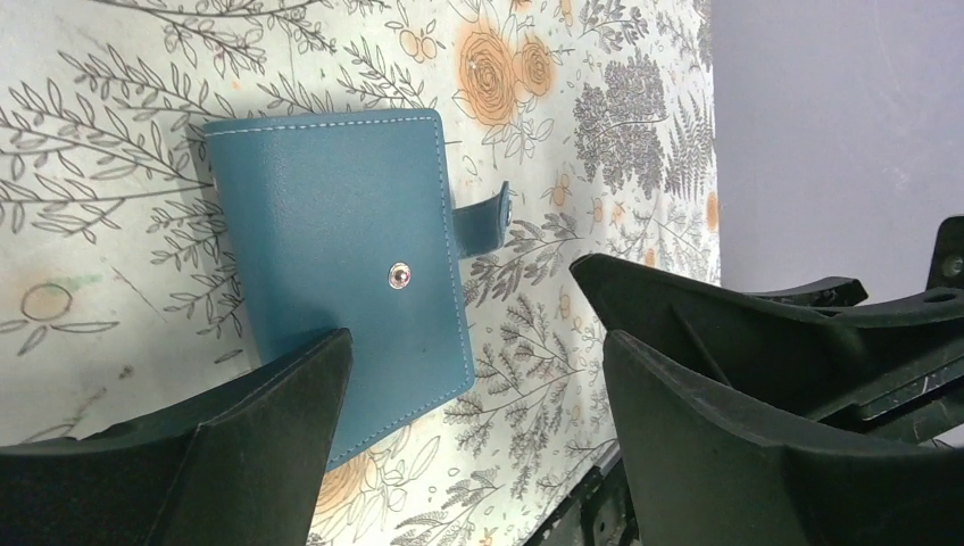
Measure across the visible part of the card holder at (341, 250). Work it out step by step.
Physical size ≈ 10.1 cm
Opposite edges: (342, 113), (421, 415)
Apparent size = √((421 − 342)² + (415 − 113)²) = 312 px
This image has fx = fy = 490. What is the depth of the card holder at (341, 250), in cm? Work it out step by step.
Distance from the camera = focal length × physical size / apparent size = 490 × 10.1 / 312 = 15.9 cm
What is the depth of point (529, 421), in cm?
25.6
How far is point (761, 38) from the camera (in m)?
0.50
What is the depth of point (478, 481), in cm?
22.6
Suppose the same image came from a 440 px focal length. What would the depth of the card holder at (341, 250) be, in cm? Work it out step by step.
Distance from the camera = focal length × physical size / apparent size = 440 × 10.1 / 312 = 14.2 cm
